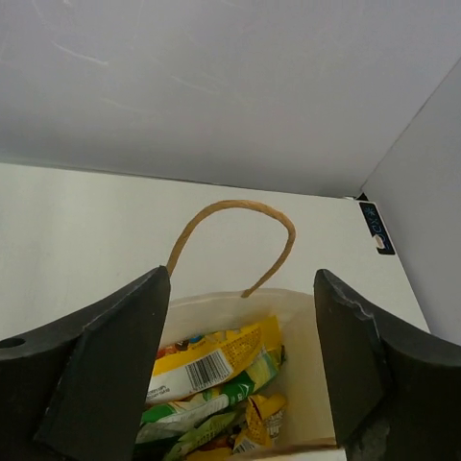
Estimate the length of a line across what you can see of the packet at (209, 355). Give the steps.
Actual span: about 3.5 cm
Edges: (203, 336), (219, 383)
Apparent span = sqrt((219 - 203)^2 + (383 - 336)^2) = 50 px
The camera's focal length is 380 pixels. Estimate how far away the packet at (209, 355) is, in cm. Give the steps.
Distance = focal length * actual span / apparent span = 380 * 3.5 / 50 = 26.6 cm
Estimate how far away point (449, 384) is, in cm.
4.8
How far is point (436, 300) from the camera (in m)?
0.554
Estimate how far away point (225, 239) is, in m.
0.528
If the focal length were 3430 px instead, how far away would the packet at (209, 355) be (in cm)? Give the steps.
Distance = focal length * actual span / apparent span = 3430 * 3.5 / 50 = 240.1 cm
